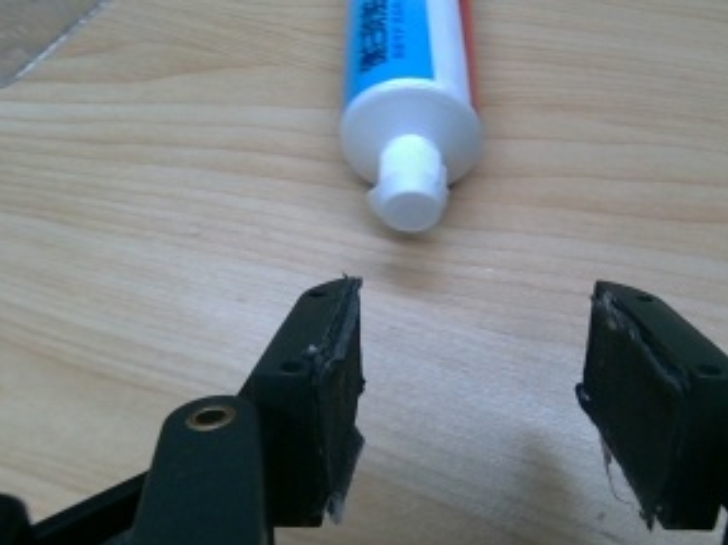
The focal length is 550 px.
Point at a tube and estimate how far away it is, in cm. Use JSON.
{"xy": [409, 87], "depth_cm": 13.4}
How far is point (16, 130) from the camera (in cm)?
17.9
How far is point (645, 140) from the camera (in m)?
0.178
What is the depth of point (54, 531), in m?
0.060
